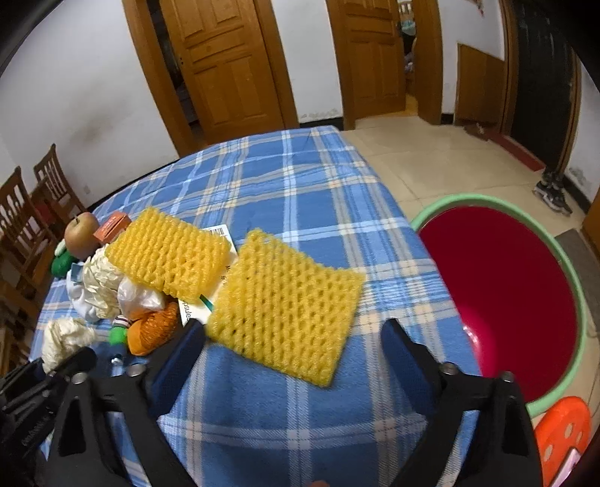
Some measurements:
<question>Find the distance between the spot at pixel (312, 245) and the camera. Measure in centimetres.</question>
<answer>18.6 cm</answer>
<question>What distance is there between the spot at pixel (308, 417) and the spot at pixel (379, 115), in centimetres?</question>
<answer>239.2 cm</answer>
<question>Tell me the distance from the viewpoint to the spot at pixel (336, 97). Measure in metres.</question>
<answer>1.431 m</answer>
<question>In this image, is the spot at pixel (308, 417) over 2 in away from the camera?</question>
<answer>yep</answer>
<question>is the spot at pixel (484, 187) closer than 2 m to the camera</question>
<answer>yep</answer>
